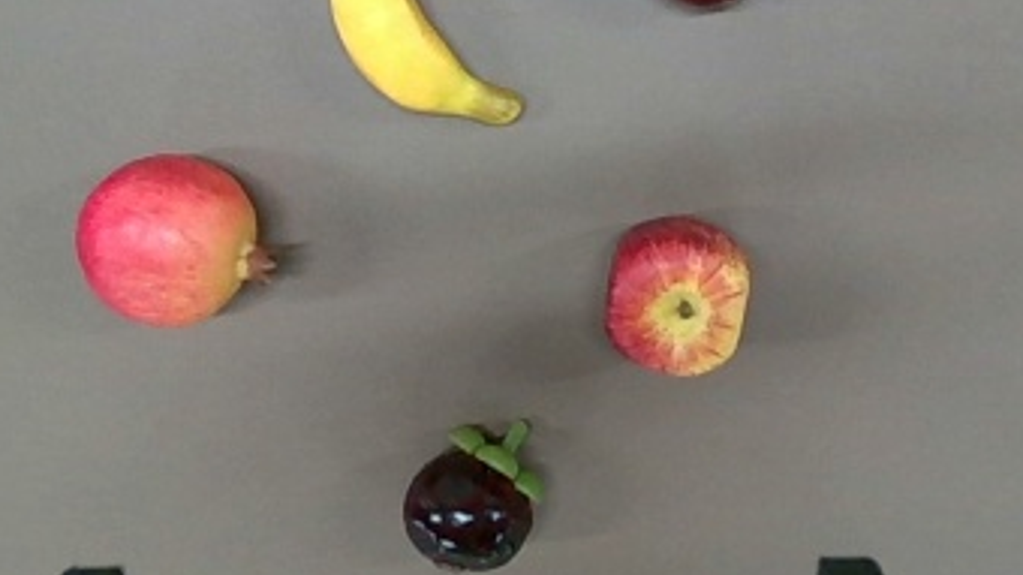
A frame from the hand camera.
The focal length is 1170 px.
[request] Placing cropped thumbnails of the banana and the apple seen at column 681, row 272 side by side in their original left-to-right order, which would be at the left end, the banana or the apple?
[reply] the banana
[request] If a plate must go to the left of both the dark purple fruit seen at column 467, row 504 and the apple in the image, which one must it go beside, the apple or the dark purple fruit seen at column 467, row 504?
[reply] the dark purple fruit
[request] If this image loads line by line from the bottom up, which of the apple or the dark purple fruit seen at column 467, row 504 appears on screen first?
[reply] the dark purple fruit
[request] If this photo were rotated 180 degrees, which would then sit nearer the bottom edge, the apple or the dark purple fruit seen at column 467, row 504?
[reply] the apple
